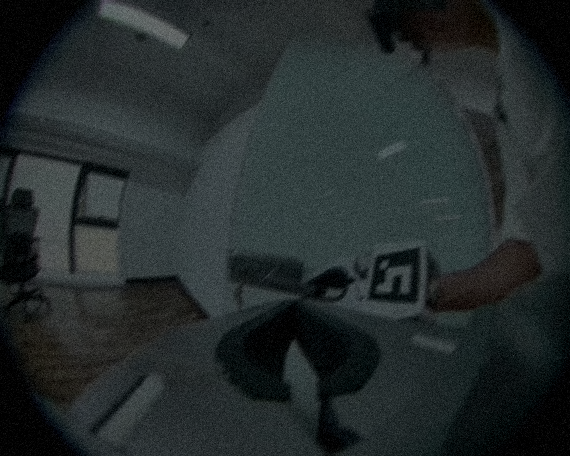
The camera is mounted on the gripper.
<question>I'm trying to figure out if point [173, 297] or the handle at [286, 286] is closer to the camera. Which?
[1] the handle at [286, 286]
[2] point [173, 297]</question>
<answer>1</answer>
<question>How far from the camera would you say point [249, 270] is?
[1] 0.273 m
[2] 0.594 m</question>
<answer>1</answer>
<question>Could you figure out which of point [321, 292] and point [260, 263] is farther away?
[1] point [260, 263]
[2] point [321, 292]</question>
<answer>1</answer>
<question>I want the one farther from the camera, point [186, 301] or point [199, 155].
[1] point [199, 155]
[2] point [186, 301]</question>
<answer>1</answer>
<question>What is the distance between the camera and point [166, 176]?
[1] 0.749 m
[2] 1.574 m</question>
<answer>2</answer>
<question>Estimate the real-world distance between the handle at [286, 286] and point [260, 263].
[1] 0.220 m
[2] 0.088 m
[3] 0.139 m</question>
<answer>2</answer>
